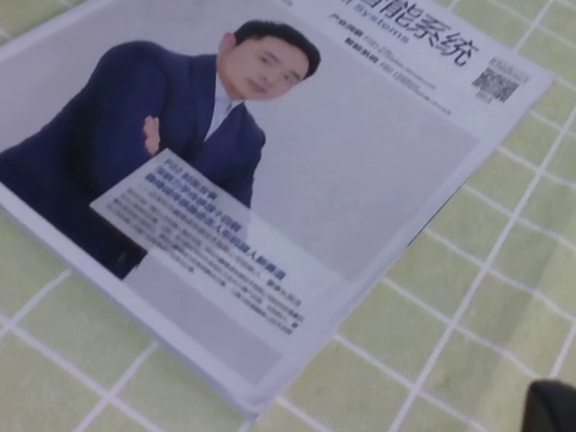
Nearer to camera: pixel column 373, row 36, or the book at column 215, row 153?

book at column 215, row 153

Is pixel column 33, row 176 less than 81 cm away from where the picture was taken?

yes

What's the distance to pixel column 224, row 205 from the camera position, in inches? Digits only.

13.8

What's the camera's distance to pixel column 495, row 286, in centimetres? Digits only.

36.4

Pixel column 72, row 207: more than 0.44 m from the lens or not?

no

